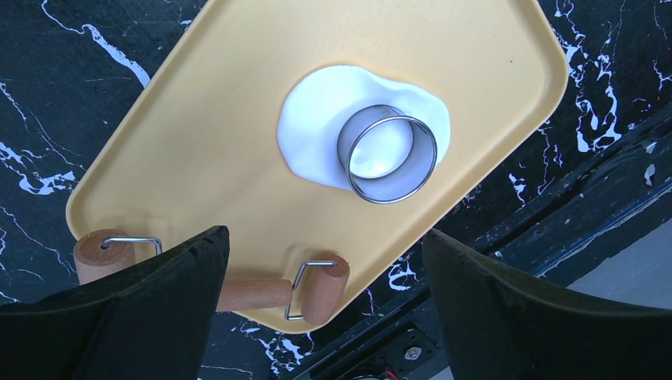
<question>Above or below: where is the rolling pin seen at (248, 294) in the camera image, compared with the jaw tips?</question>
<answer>below</answer>
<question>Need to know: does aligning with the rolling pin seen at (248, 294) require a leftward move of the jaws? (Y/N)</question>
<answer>Y</answer>
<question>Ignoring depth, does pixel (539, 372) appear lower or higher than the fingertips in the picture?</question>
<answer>lower</answer>
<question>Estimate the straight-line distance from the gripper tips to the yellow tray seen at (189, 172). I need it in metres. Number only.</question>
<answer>0.121</answer>
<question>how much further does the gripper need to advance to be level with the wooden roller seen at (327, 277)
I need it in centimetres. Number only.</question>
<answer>3.4</answer>
